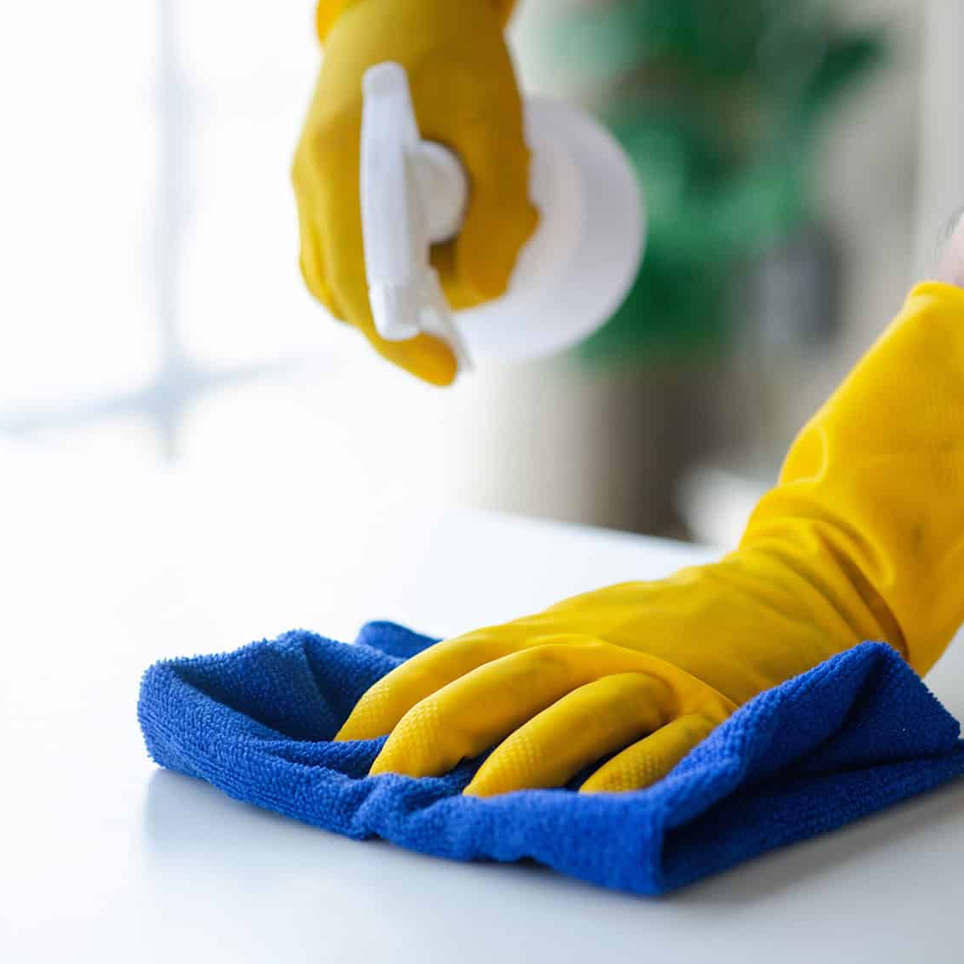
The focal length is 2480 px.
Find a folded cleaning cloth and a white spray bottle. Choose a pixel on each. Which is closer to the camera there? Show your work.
Folded cleaning cloth: at (578, 833), depth ≈ 71.1 cm
White spray bottle: at (548, 258), depth ≈ 112.5 cm
Comparison: 71.1 < 112.5
Closer: folded cleaning cloth
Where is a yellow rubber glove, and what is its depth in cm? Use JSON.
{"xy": [791, 571], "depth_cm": 89.0}
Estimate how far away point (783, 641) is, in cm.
84.7
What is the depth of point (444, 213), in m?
1.077
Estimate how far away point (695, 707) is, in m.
0.802
